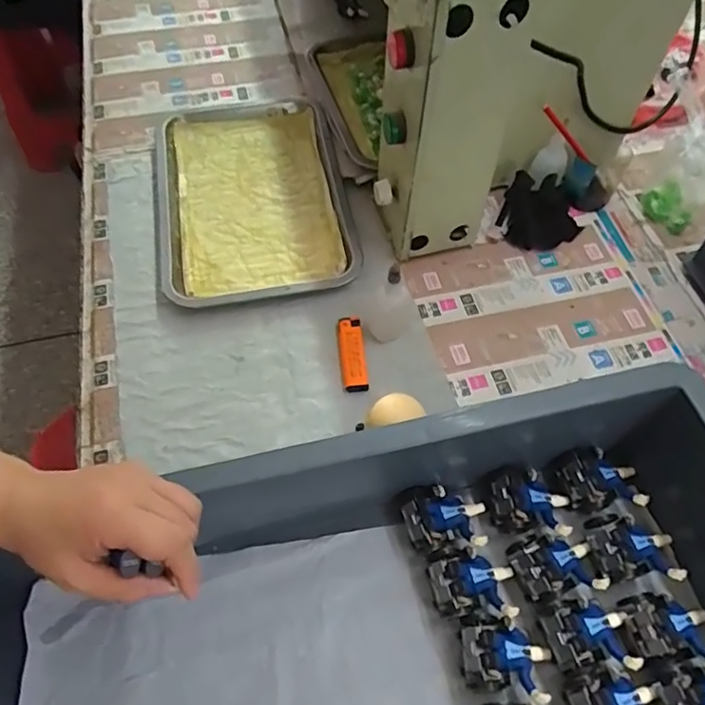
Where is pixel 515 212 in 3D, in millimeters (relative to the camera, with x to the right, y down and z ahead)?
(188, -162, 646)

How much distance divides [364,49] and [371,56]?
0.67 inches

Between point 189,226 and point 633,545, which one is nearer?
point 633,545

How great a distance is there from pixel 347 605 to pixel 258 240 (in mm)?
395

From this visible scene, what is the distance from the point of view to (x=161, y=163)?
2.240 feet

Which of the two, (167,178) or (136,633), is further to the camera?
(167,178)

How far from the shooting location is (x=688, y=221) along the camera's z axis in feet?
2.092

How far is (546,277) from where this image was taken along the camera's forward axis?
2.006 feet

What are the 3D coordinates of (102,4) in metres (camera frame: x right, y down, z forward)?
(-0.395, -0.549, 0.882)

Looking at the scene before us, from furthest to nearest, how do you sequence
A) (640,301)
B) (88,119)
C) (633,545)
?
(88,119) > (640,301) > (633,545)

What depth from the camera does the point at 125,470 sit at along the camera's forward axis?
33.3cm

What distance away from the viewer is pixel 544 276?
0.614 metres

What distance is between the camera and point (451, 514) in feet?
1.472

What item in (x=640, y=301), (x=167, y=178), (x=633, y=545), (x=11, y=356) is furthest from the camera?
(x=11, y=356)

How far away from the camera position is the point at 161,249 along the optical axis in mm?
624

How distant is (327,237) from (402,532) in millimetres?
329

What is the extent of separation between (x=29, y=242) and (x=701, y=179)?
158.4 cm

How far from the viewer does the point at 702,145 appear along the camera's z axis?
0.611 metres

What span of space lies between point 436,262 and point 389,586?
1.119 feet

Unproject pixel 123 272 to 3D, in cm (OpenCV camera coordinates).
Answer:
(-25.3, -8.8, 61.6)

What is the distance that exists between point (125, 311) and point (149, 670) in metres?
0.336

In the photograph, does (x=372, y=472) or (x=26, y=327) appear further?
(x=26, y=327)

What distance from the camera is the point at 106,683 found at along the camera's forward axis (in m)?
0.410
